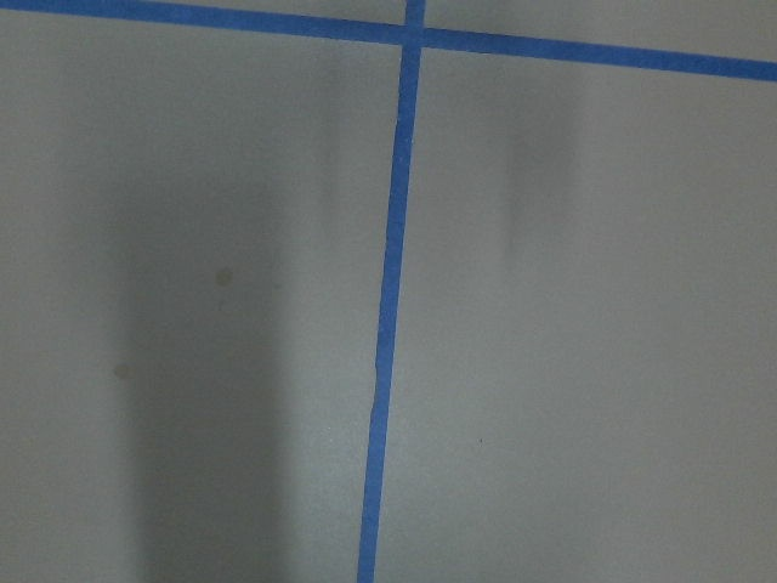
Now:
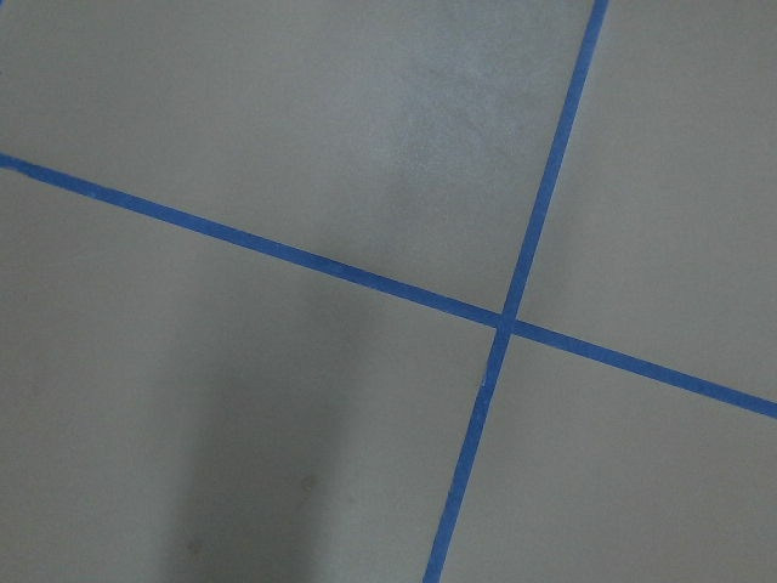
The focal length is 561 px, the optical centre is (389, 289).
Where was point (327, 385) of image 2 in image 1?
[215, 162]
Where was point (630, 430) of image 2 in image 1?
[584, 134]
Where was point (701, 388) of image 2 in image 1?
[664, 63]
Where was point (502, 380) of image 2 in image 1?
[421, 109]
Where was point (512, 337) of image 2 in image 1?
[424, 50]
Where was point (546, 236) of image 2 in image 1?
out of view
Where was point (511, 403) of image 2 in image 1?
[437, 134]
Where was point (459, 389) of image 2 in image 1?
[372, 131]
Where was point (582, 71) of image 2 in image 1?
out of view
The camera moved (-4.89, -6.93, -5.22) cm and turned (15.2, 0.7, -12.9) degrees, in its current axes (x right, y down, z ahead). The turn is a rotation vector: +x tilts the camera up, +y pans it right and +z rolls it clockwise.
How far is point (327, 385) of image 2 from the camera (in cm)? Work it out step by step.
Match in image 1: (215, 162)
Lens distortion: small
Without the rotation = (215, 162) rotated by (-15.2, -0.7, 12.9) degrees = (229, 276)
Shift in y = 276 − 385 = -109 px
Pixels from centre = 276 − 289 = -13 px
Depth = (focal length × move down − pixels from centre × move ahead) ÷ shift = (561 × (-6.93) − (-13) × (-5.22)) ÷ (-109) = (-3887.73 − 67.86) ÷ (-109) = -3955.59 ÷ (-109) = 36.3 cm
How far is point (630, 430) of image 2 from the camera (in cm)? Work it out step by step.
Match in image 1: (584, 134)
Lens distortion: small
Without the rotation = (584, 134) rotated by (-15.2, -0.7, 12.9) degrees = (584, 330)
Shift in y = 330 − 430 = -100 px
Pixels from centre = 330 − 289 = 41 px
Depth = (focal length × move down − pixels from centre × move ahead) ÷ shift = (561 × (-6.93) − 41 × (-5.22)) ÷ (-100) = (-3887.73 − (-214.02)) ÷ (-100) = -3673.71 ÷ (-100) = 36.7 cm
